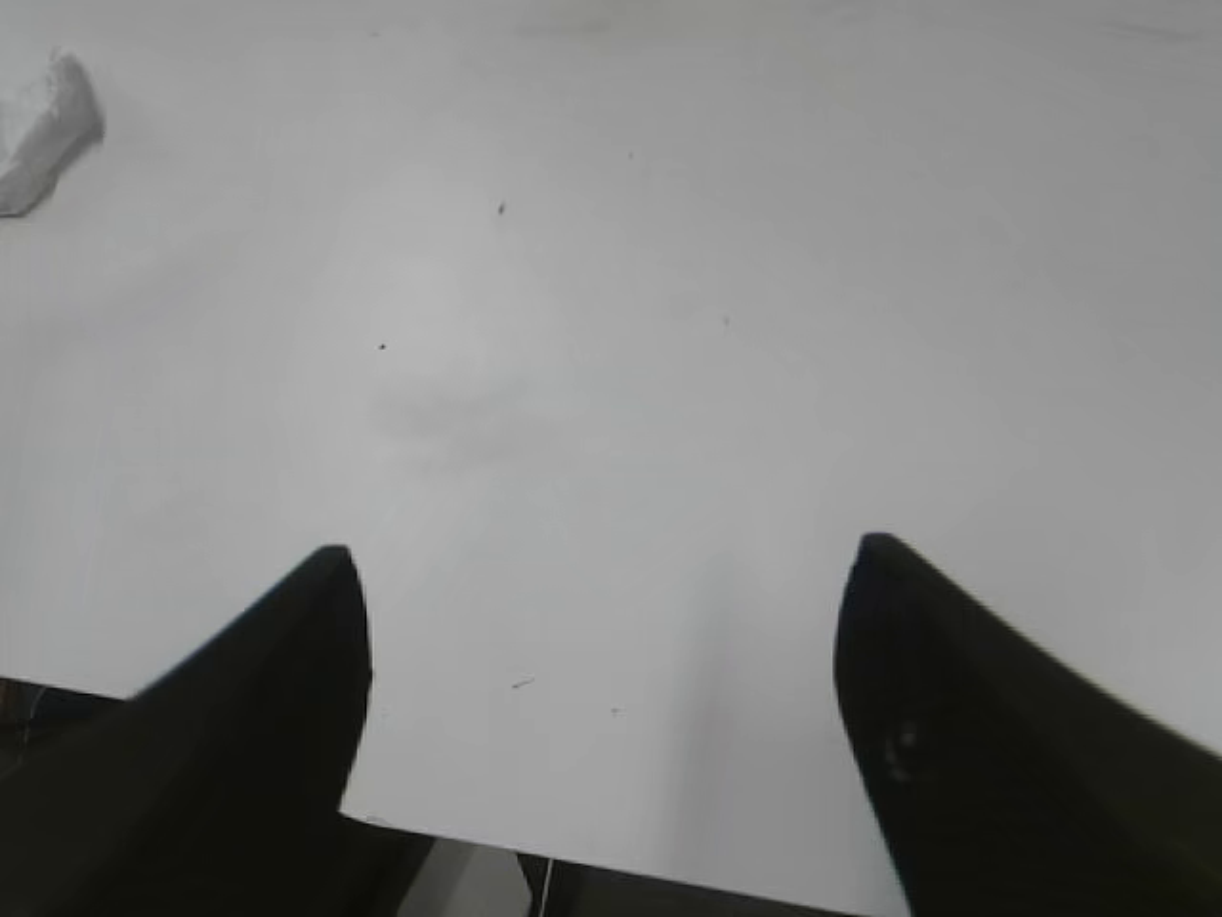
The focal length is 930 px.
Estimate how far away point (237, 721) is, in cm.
8.2
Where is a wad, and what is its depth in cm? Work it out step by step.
Location: (42, 130)
Edges: (52, 54), (52, 191)
Size in the image = 191 - 54 = 137 px
Actual size ≈ 4.7 cm
Depth = focal length * actual size / size in the image = 930 * 4.7 / 137 = 31.9 cm
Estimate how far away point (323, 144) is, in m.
0.342
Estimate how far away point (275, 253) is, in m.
0.337
